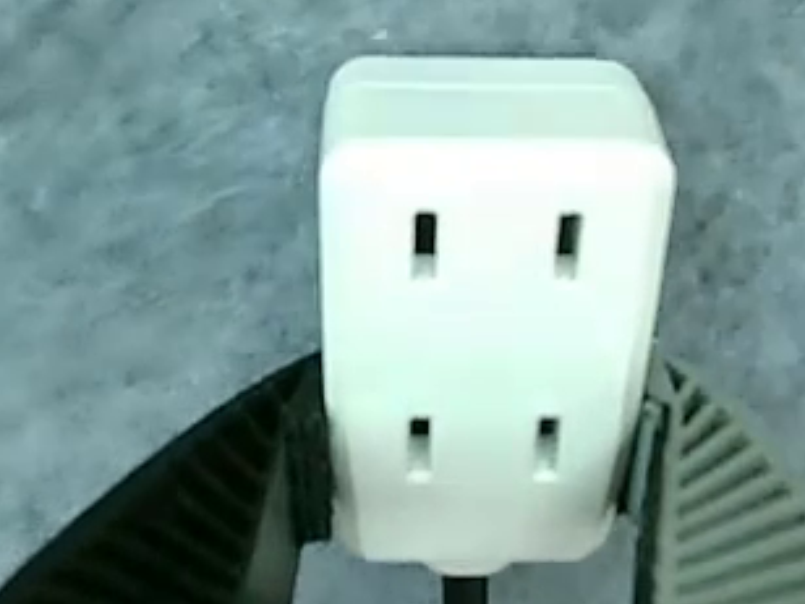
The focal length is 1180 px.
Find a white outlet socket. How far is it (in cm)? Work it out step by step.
Position in the image: (495, 294)
Opposite edges: (322, 316), (654, 316)
Span in pixels = 654 - 322 = 332 px
Real span ≈ 3.1 cm
Distance = focal length · real span / span in pixels = 1180 · 3.1 / 332 = 11.0 cm
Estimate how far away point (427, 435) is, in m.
0.12
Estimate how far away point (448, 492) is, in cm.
12.2
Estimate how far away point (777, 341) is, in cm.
13.6
